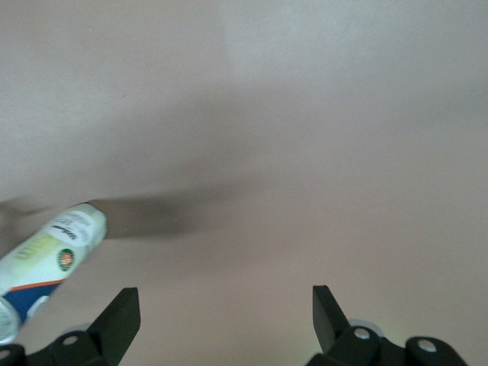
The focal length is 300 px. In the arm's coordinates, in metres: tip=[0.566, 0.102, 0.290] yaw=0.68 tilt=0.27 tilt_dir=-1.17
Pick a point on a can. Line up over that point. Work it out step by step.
Can: pixel (46, 258)
Where the gripper would land: (250, 153)
Offset right in the picture ≈ -0.242 m
Offset up in the picture ≈ -0.095 m
Picture right, in the arm's axes = (cos(yaw), sin(yaw)) = (cos(0.68), sin(0.68)) = (0.778, 0.629)
Picture up, in the arm's axes = (-sin(yaw), cos(yaw)) = (-0.629, 0.778)
Move = offset right × picture right + offset up × picture up = -0.242 × (0.778, 0.629) + (-0.095) × (-0.629, 0.778) = (-0.129, -0.226) m
Target = tip + move = (0.566, 0.102) + (-0.129, -0.226) = (0.437, -0.124) m
Distance to move = √((-0.129)² + (-0.226)²) = 0.260 m
Lined up before moving (within 0.02 m)? 0.260 ≥ 0.02, so no
